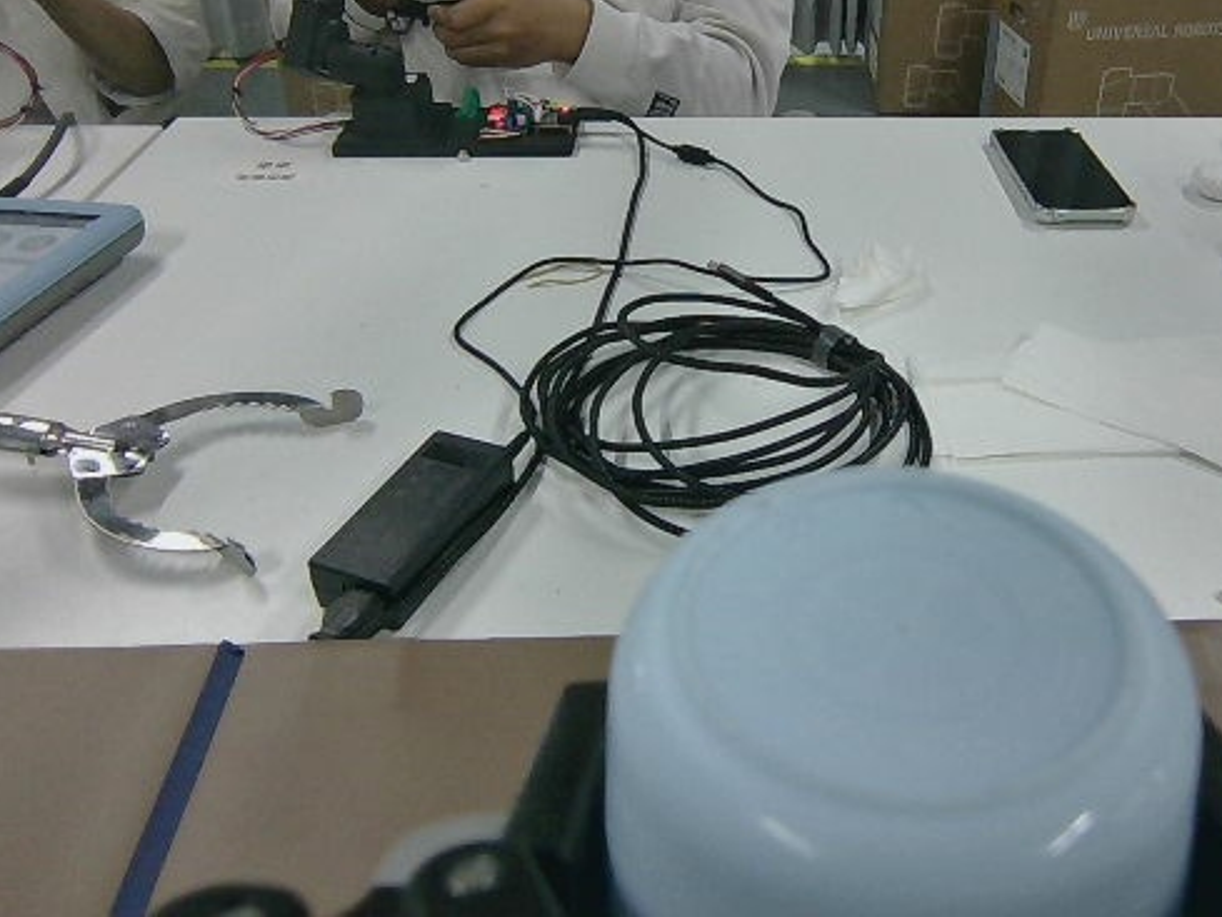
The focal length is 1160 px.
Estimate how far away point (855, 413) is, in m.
0.650
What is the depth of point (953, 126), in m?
1.049
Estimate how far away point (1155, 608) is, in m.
0.120
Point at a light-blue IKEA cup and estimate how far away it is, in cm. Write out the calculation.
Location: (903, 695)
Endpoints: (608, 692), (1195, 692)
Apparent span = 1195 − 608 = 587 px
Real span ≈ 5.7 cm
Depth = focal length × real span / apparent span = 1160 × 5.7 / 587 = 11.3 cm
